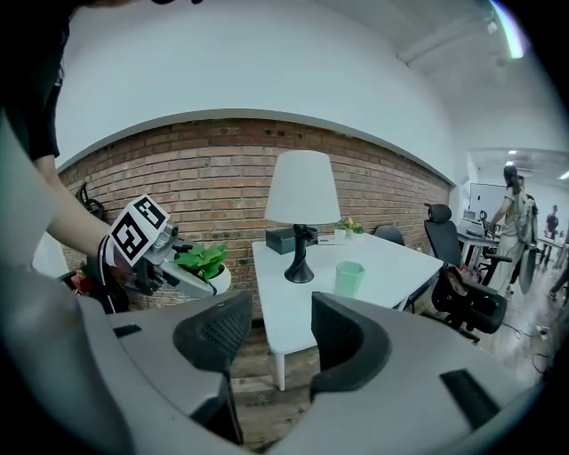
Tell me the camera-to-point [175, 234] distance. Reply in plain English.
Roughly 20.4 centimeters from the viewpoint.
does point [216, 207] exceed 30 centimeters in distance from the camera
Yep
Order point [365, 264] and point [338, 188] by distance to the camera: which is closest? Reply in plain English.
It looks like point [365, 264] is nearer.
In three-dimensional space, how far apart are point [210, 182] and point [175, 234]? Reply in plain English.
I get 57.5 centimeters.
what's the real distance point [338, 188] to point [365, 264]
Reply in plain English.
Approximately 56.2 centimeters.
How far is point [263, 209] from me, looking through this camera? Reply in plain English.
Close to 77.6 centimeters.
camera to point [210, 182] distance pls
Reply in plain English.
Maybe 67.3 centimeters.
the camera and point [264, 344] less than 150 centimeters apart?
Yep
